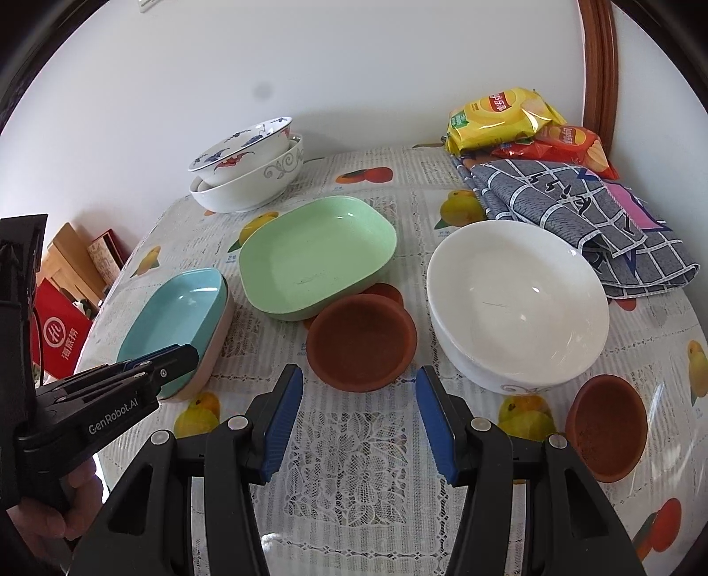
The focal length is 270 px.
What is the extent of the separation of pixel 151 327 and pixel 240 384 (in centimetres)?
15.0

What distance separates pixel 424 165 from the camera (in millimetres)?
366

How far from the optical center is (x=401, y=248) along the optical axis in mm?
259

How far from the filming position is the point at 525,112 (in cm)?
24.9

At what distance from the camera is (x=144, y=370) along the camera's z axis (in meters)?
0.10

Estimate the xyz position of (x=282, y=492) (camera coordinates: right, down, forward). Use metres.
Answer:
(-0.051, 0.125, 0.144)

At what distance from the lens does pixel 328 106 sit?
15.37 inches

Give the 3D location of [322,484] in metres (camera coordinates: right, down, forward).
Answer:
(-0.023, 0.115, 0.144)

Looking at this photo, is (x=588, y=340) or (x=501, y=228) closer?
(x=588, y=340)

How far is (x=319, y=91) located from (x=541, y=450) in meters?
0.53

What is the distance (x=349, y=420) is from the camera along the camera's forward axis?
170mm

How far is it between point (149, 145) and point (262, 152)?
386 mm

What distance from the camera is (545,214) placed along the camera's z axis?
0.560 feet

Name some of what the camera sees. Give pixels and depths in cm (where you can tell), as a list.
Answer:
- checked cloth (571, 208)
- white bowl (518, 306): 18.7 cm
- brown dish (361, 341): 18.5 cm

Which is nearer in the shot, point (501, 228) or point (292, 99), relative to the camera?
point (501, 228)

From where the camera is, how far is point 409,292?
0.23 m

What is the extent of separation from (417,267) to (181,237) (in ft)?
1.26

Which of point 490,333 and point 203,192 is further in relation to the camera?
point 203,192
